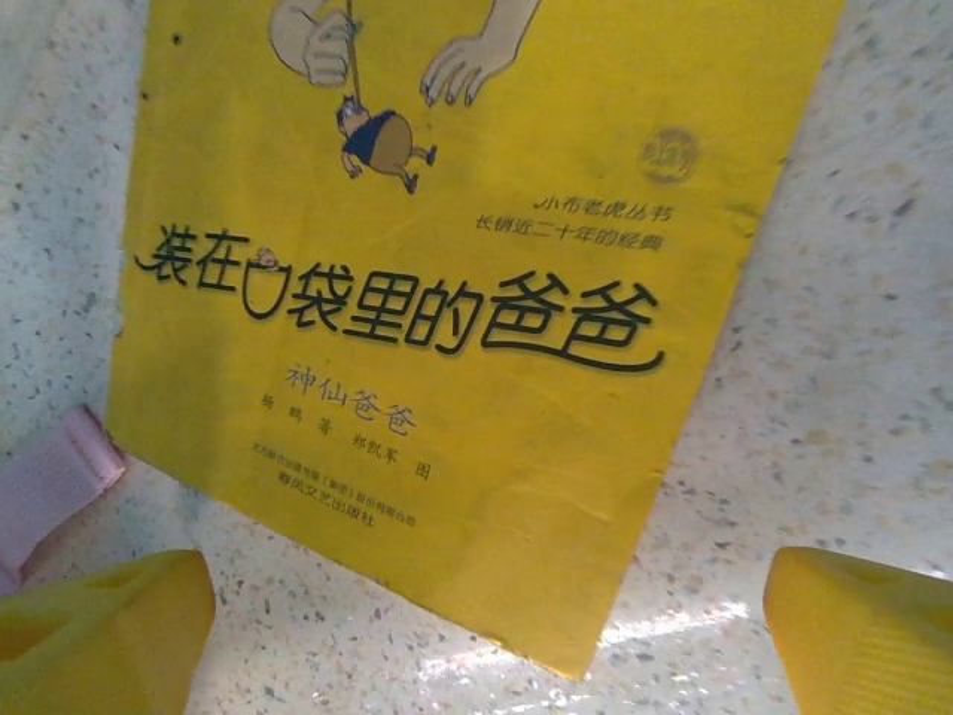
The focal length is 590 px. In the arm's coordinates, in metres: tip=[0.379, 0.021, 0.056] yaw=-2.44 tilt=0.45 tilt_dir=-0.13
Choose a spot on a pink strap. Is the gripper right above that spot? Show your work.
Pink strap: at (45, 477)
Spot straight below the gripper: (538, 502)
Offset right in the image ≈ -0.166 m
Offset up in the image ≈ -0.012 m, after correcting for the viewing angle (in raw pixels, the point is above the landing spot)
Image right, in the arm's axes = (cos(yaw), sin(yaw)) = (cos(-2.44), sin(-2.44)) = (-0.764, -0.645)
Image up, in the arm's axes = (-sin(yaw), cos(yaw)) = (0.645, -0.764)
Move = offset right × image right + offset up × image up = -0.166 × (-0.764, -0.645) + (-0.012) × (0.645, -0.764) = (0.119, 0.116) m
New position = tip + move = (0.379, 0.021) + (0.119, 0.116) = (0.498, 0.137) m
Length of the move = √(0.119² + 0.116²) = 0.166 m
Lined up (within 0.02 m)? 0.166 ≥ 0.02, so no
